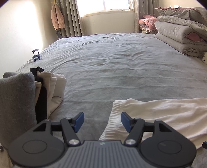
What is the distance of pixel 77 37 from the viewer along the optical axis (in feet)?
4.43

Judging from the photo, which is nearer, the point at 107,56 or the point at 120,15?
the point at 107,56

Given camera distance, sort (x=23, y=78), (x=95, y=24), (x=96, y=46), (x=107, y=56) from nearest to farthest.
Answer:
(x=23, y=78), (x=107, y=56), (x=96, y=46), (x=95, y=24)

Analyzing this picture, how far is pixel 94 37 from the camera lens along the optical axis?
42.31 inches

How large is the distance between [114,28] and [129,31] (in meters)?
0.39

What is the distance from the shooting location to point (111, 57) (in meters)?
0.49

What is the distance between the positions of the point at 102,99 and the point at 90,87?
0.07 meters

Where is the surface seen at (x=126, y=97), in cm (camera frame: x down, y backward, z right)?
(1.7, -26.5, 6.9)

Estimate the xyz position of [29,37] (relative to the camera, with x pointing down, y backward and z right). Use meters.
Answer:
(-1.053, -1.267, -1.429)

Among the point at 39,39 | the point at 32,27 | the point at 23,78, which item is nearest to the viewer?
the point at 23,78

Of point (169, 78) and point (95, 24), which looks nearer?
point (169, 78)

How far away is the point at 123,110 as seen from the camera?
0.648 feet

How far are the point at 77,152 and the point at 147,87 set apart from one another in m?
0.29

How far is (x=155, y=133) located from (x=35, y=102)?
23.1cm

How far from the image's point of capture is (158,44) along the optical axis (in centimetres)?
70.0

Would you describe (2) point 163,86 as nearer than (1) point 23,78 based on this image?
No

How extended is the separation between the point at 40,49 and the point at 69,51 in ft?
5.04

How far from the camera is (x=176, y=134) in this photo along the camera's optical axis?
0.06 meters

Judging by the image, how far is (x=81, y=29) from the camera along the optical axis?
1990 millimetres

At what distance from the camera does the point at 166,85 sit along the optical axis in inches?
11.18

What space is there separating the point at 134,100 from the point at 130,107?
2.3 cm

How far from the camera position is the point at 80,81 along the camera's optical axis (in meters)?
0.35

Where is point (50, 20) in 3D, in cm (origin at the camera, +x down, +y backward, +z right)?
(-173.8, -165.3, -128.5)
